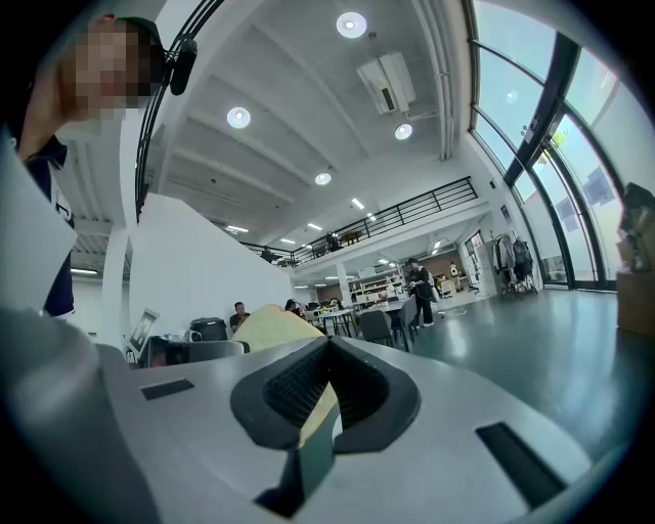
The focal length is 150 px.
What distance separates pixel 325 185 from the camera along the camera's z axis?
20.464ft

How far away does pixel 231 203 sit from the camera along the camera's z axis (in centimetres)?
609.9

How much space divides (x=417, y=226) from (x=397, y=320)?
324.7cm

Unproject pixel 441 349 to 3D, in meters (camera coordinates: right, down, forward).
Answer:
(1.633, 1.288, 1.795)

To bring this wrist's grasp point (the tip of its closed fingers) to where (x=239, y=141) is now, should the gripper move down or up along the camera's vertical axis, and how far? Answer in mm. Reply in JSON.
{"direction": "up", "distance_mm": 3743}

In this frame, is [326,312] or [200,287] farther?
[326,312]

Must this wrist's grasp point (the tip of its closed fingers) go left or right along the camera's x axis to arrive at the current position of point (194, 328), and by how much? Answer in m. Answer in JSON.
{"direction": "left", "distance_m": 2.083}

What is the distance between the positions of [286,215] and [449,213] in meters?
6.800

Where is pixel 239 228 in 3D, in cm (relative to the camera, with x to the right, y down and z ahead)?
(-492.5, -179.5, 775.3)

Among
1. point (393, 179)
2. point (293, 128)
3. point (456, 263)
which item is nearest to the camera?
point (293, 128)

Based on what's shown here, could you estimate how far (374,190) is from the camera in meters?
5.432

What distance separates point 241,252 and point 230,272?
0.626 metres

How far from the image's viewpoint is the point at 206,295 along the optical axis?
240.9 centimetres

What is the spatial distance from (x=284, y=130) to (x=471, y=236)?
824.9 centimetres

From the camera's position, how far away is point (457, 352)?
5.029 ft

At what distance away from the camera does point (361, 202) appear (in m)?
6.507

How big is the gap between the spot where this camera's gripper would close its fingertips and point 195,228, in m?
3.727

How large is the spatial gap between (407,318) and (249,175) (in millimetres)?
6659

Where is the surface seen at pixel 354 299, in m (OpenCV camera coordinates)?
(0.970, 1.479, 5.893)

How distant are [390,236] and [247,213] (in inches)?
262.71

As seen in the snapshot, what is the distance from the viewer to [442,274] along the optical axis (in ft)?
22.383

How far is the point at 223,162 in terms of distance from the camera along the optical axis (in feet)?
13.936

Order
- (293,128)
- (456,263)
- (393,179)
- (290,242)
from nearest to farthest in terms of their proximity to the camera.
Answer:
1. (293,128)
2. (393,179)
3. (456,263)
4. (290,242)

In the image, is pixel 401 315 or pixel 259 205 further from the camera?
pixel 259 205

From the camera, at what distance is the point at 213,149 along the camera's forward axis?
370.2 cm

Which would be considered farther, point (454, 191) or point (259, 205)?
point (259, 205)

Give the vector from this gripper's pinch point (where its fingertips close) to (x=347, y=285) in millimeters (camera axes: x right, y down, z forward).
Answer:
(669, 829, 5597)
